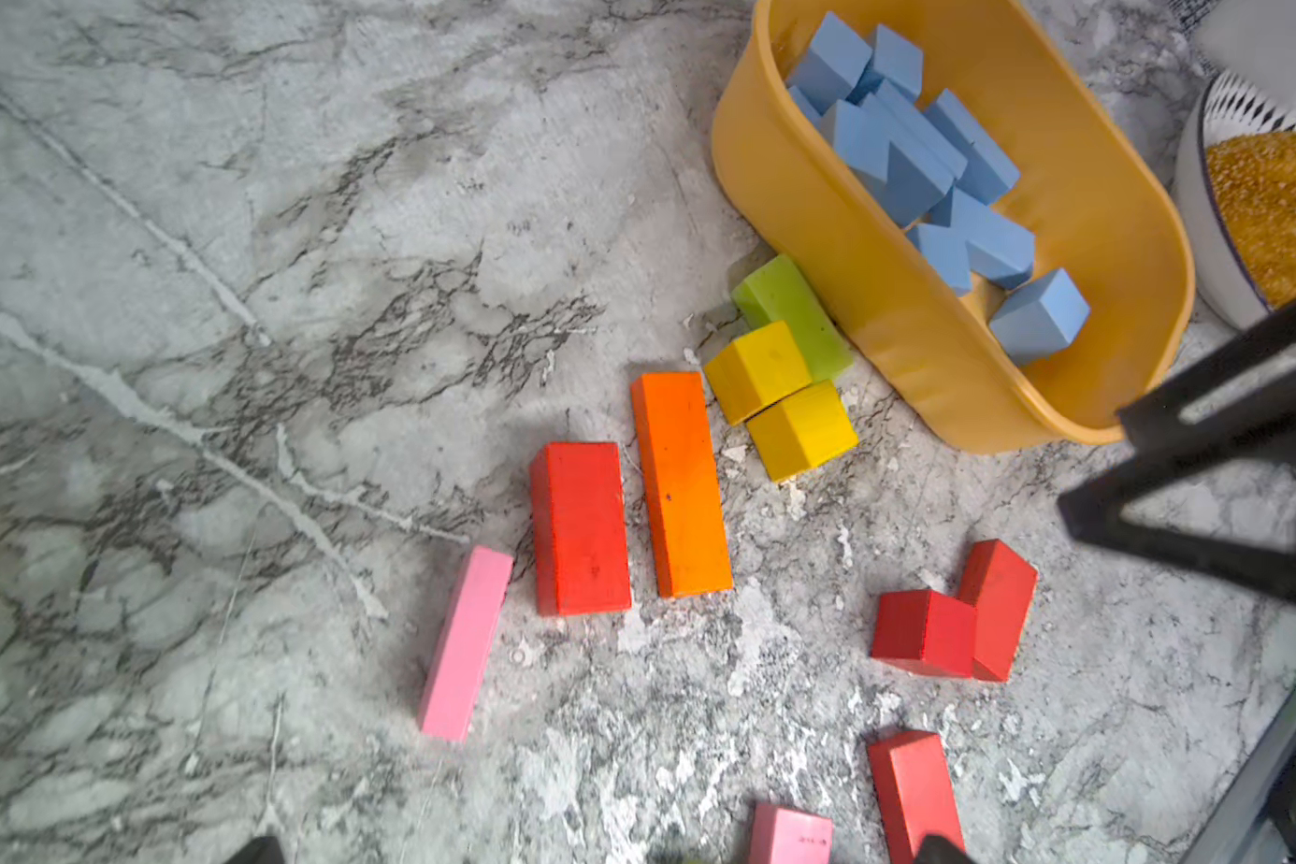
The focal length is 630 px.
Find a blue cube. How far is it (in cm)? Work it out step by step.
Location: (1044, 314)
Endpoints: (1019, 288), (1060, 349)
Size in the image = sqrt((1060 - 1019)^2 + (349 - 288)^2) = 73 px
True size ≈ 3.6 cm
Distance = focal length * true size / size in the image = 630 * 3.6 / 73 = 31.1 cm
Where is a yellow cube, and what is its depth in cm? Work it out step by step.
Location: (756, 372)
Endpoints: (740, 337), (773, 403)
Size in the image = sqrt((773 - 740)^2 + (403 - 337)^2) = 74 px
True size ≈ 2.9 cm
Distance = focal length * true size / size in the image = 630 * 2.9 / 74 = 24.7 cm
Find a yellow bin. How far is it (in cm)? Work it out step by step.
Location: (1093, 205)
Endpoints: (827, 307), (1083, 83)
Size in the image = sqrt((1083 - 827)^2 + (307 - 83)^2) = 340 px
True size ≈ 16.8 cm
Distance = focal length * true size / size in the image = 630 * 16.8 / 340 = 31.1 cm
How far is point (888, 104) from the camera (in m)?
0.31
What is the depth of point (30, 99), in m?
0.21
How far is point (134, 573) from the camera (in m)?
0.20
